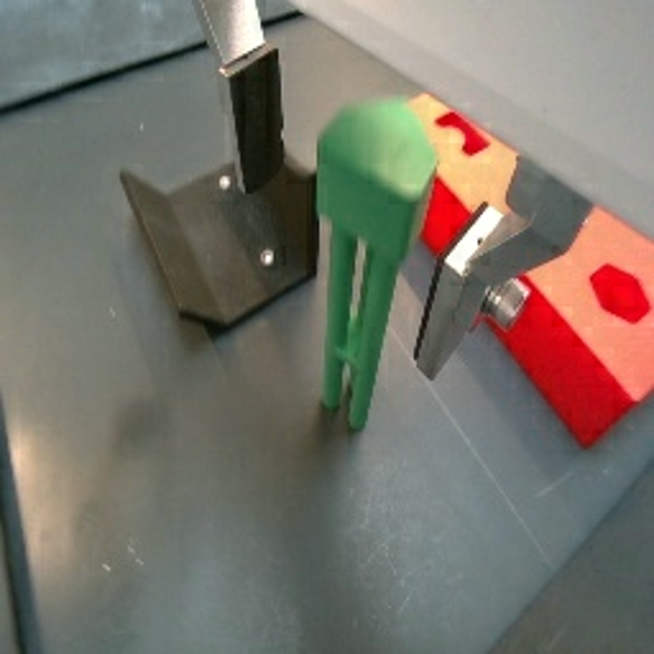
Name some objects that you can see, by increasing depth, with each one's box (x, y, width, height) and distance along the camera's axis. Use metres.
1. green plastic peg: [317, 100, 120, 329], 0.134 m
2. red shape sorter block: [411, 95, 243, 352], 0.229 m
3. black metal bracket: [120, 156, 199, 174], 0.307 m

